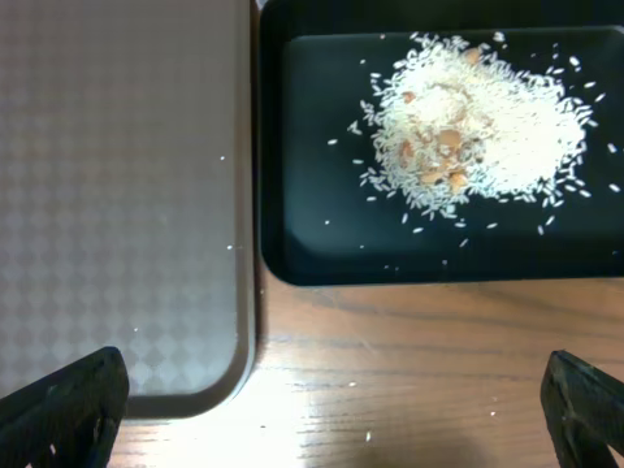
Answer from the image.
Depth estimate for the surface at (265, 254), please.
Approximately 25.4 cm
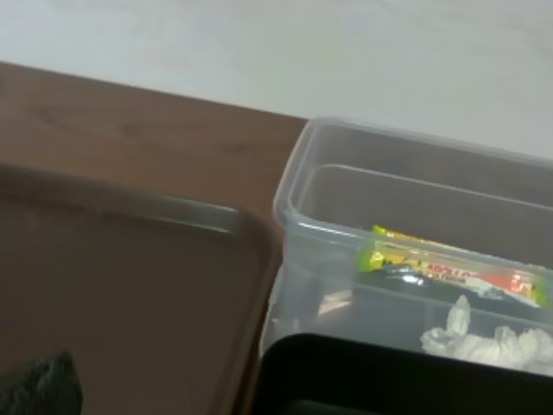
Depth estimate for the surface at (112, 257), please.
Approximately 38.1 cm
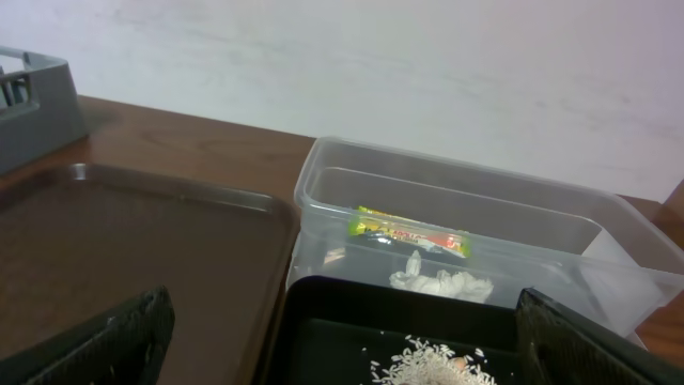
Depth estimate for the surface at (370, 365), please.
Approximately 26.7 cm
